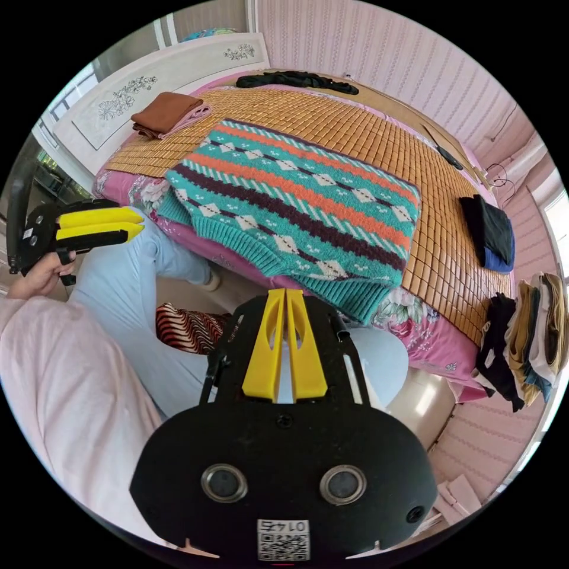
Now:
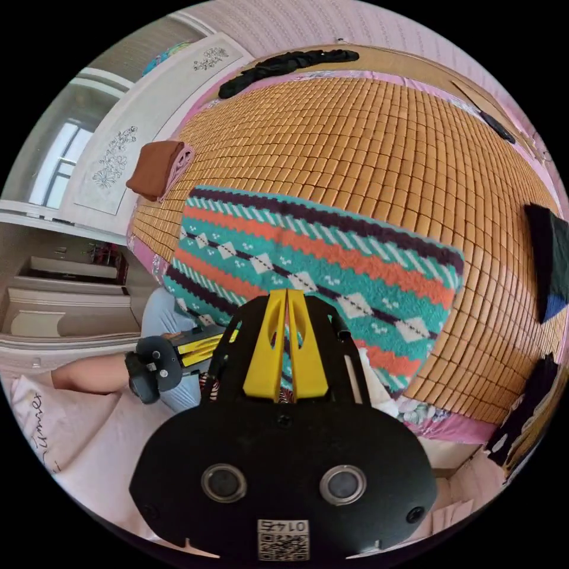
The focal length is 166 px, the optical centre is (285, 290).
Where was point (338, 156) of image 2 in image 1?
[336, 141]
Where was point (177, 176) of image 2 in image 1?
[187, 123]
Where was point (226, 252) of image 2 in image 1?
[251, 157]
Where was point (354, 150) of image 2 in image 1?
[347, 141]
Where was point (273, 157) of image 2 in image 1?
[289, 129]
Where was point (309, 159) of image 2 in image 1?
[315, 137]
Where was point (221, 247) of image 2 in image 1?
[247, 154]
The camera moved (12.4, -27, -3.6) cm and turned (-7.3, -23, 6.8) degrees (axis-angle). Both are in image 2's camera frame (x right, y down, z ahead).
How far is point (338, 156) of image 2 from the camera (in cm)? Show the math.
In image 1: (336, 141)
Lens distortion: too large to triangulate
Depth: about 29.1 cm
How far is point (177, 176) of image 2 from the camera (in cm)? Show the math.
In image 1: (187, 123)
Lens distortion: too large to triangulate
Depth: about 53.1 cm
